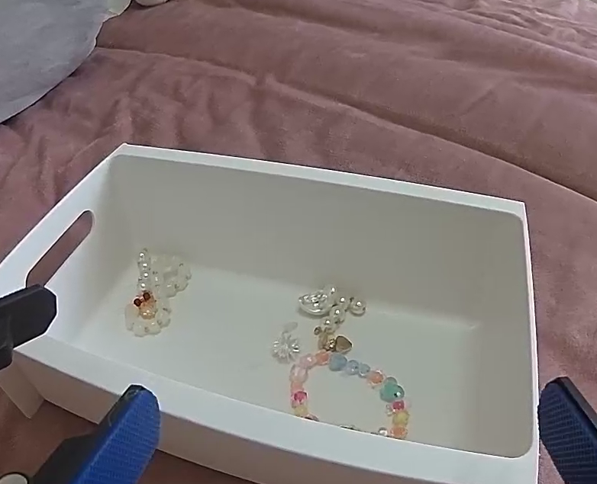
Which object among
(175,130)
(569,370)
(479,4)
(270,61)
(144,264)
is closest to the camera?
(569,370)

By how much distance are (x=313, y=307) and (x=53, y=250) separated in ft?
0.810

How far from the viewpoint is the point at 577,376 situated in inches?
10.64

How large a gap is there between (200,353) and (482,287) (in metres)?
0.197

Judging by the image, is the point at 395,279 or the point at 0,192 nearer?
the point at 395,279

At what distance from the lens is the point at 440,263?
29.6cm

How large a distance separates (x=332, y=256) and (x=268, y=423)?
0.170m

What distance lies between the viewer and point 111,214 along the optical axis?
0.342 meters

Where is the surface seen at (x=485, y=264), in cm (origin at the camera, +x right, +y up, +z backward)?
(11.9, -1.5, -28.3)

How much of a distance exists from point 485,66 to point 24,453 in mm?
646

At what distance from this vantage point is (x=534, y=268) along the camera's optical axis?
0.339 metres

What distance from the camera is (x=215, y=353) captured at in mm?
314

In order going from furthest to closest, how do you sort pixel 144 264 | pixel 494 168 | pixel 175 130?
pixel 175 130, pixel 494 168, pixel 144 264

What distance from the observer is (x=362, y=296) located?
0.334 m

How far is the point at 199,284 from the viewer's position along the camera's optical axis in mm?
359

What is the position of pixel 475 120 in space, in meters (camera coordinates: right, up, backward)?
(0.191, 0.135, -0.475)

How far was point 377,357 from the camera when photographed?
0.304 metres

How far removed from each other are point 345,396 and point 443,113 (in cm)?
34.1

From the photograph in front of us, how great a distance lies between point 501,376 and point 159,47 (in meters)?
0.677

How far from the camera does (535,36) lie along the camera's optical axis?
0.708m

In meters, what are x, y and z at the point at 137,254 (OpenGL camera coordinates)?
(-0.137, -0.010, -0.380)

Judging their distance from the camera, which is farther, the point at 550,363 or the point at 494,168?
the point at 494,168

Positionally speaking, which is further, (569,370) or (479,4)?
(479,4)
